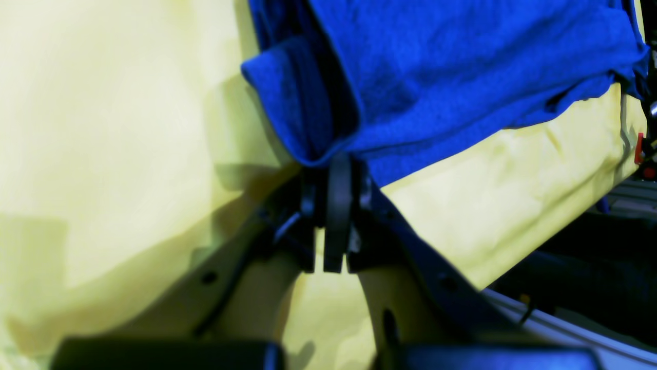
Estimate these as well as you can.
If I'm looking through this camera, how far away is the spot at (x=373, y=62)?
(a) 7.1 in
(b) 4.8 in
(b)
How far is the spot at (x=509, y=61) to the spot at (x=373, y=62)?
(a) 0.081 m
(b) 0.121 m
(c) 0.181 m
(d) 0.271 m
(b)
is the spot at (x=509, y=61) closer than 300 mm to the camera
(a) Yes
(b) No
(a)
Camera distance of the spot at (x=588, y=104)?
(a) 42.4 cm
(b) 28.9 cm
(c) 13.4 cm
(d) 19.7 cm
(b)
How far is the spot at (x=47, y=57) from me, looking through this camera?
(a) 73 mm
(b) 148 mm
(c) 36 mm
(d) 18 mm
(a)
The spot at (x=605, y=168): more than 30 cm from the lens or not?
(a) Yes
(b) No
(a)
